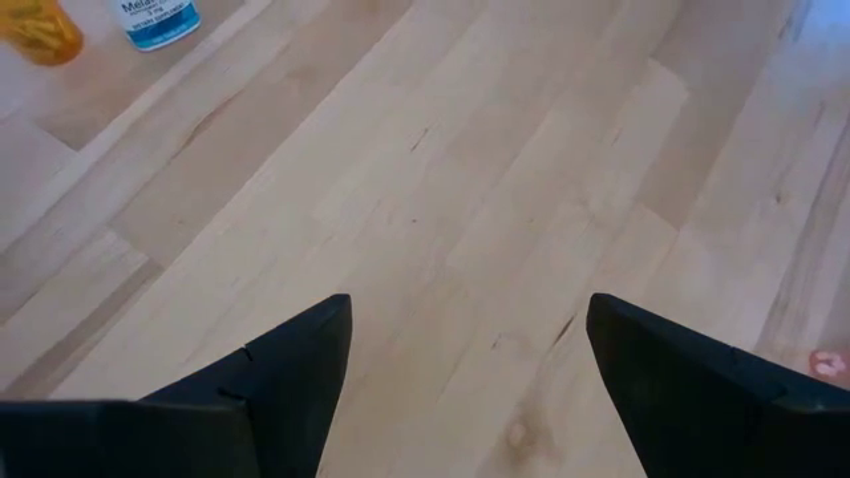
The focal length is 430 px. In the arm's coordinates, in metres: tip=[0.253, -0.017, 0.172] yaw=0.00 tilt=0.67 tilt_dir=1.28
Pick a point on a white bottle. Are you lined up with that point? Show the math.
White bottle: at (157, 20)
Where the gripper would land, going straight down: (383, 349)
Error right in the picture ≈ -0.161 m
Error up in the picture ≈ 0.208 m
Picture right, in the arm's axes = (cos(yaw), sin(yaw)) = (cos(0.00), sin(0.00)) = (1.000, 0.000)
Picture up, in the arm's axes = (-sin(yaw), cos(yaw)) = (0.000, 1.000)
Move = error right * picture right + error up * picture up = -0.161 * (1.000, 0.000) + 0.208 * (0.000, 1.000) = (-0.161, 0.208) m
Target = tip + move = (0.253, -0.017) + (-0.161, 0.208) = (0.092, 0.191) m
Length of the move = sqrt((-0.161)^2 + 0.208^2) = 0.263 m
Lined up (within 0.02 m)? 0.263 >= 0.02, so no
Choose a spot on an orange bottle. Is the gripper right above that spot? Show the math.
Orange bottle: at (40, 31)
Where the gripper would land, going straight down: (383, 349)
Error right in the picture ≈ -0.223 m
Error up in the picture ≈ 0.187 m
Picture right, in the arm's axes = (cos(yaw), sin(yaw)) = (cos(0.00), sin(0.00)) = (1.000, 0.000)
Picture up, in the arm's axes = (-sin(yaw), cos(yaw)) = (0.000, 1.000)
Move = error right * picture right + error up * picture up = -0.223 * (1.000, 0.000) + 0.187 * (0.000, 1.000) = (-0.223, 0.187) m
Target = tip + move = (0.253, -0.017) + (-0.223, 0.187) = (0.030, 0.170) m
Length of the move = sqrt((-0.223)^2 + 0.187^2) = 0.291 m
Lined up (within 0.02 m)? 0.291 >= 0.02, so no
